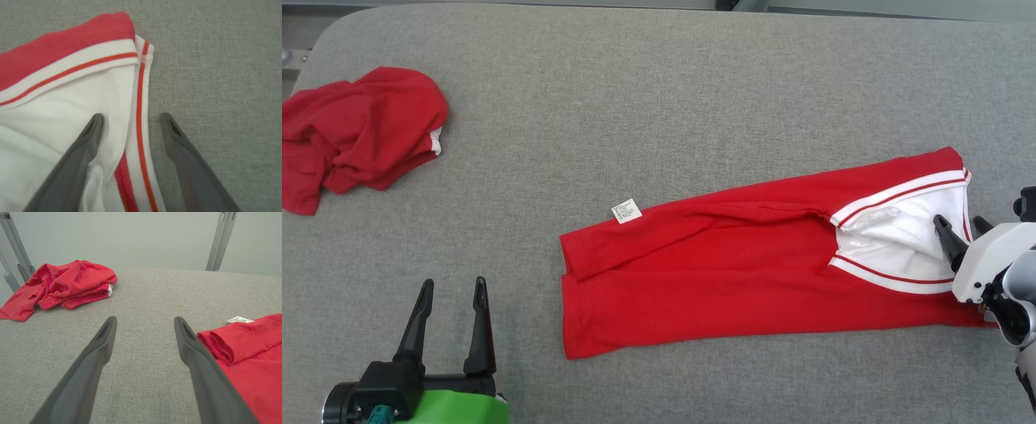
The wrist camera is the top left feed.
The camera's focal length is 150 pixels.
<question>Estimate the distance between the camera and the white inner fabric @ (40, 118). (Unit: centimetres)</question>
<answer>9.6 centimeters</answer>
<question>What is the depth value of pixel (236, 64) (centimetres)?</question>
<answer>10.7 centimeters</answer>
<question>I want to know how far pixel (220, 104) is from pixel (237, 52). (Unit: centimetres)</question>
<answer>4.3 centimeters</answer>
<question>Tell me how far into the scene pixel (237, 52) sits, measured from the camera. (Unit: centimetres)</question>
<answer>10.9 centimeters</answer>
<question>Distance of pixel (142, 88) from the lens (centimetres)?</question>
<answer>10.0 centimeters</answer>
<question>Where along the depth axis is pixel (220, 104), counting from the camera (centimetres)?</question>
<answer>9.9 centimeters</answer>
